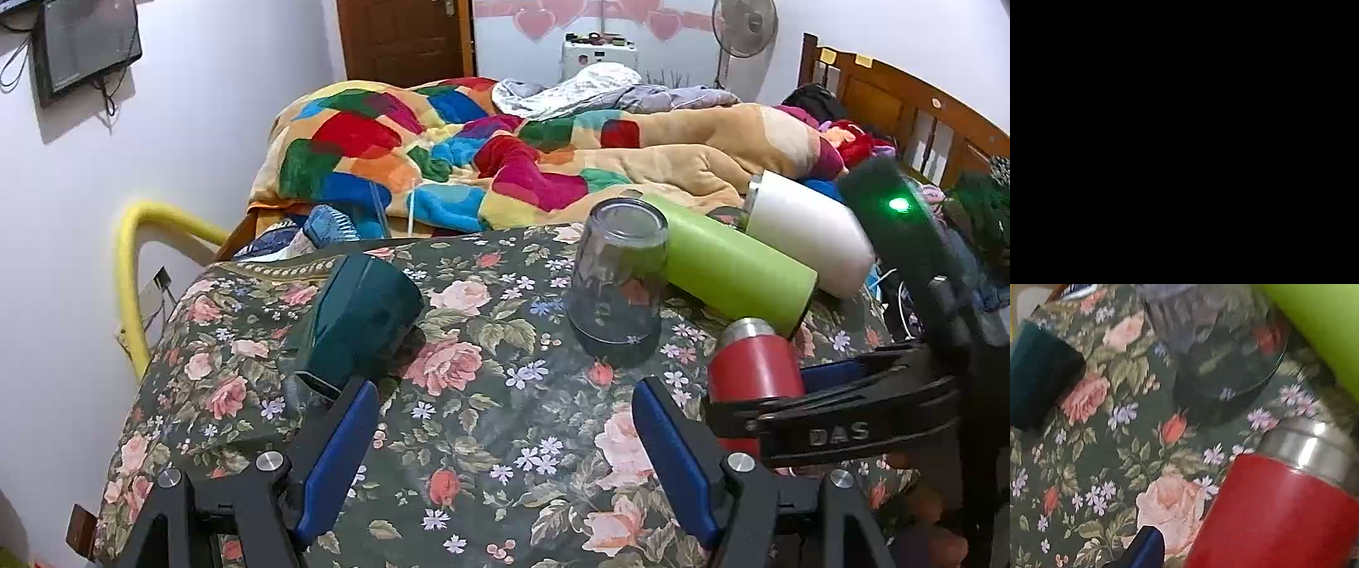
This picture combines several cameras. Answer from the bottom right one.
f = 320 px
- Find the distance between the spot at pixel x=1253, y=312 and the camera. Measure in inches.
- I'd say 6.4 inches.
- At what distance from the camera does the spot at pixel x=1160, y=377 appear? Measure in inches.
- Looks like 9.2 inches.
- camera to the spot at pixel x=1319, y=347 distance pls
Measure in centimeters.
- Depth: 14.8 centimeters.
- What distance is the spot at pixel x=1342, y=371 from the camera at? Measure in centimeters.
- Around 13.4 centimeters.
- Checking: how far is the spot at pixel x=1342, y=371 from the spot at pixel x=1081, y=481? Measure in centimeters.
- Looks like 19.6 centimeters.
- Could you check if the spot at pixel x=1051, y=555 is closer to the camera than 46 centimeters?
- yes
